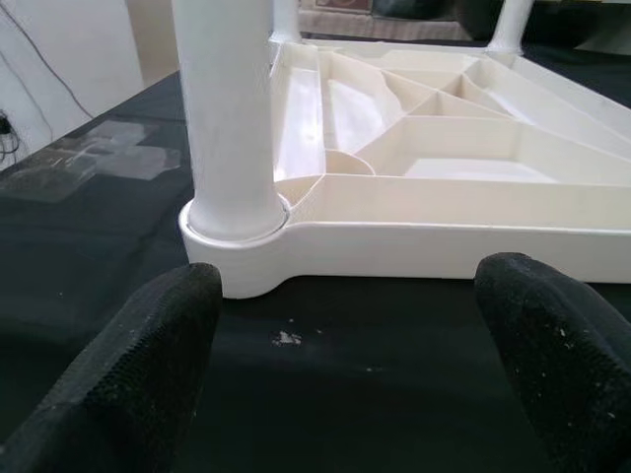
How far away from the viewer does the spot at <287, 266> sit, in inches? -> Around 7.5 in.
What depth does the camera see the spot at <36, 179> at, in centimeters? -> Around 27.3 cm.
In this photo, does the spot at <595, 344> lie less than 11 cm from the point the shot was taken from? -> Yes.
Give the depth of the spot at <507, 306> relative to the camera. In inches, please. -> Around 3.4 in.
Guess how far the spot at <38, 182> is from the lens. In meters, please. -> Around 0.270 m.
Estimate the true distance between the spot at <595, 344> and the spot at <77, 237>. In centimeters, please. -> Around 24.0 cm.
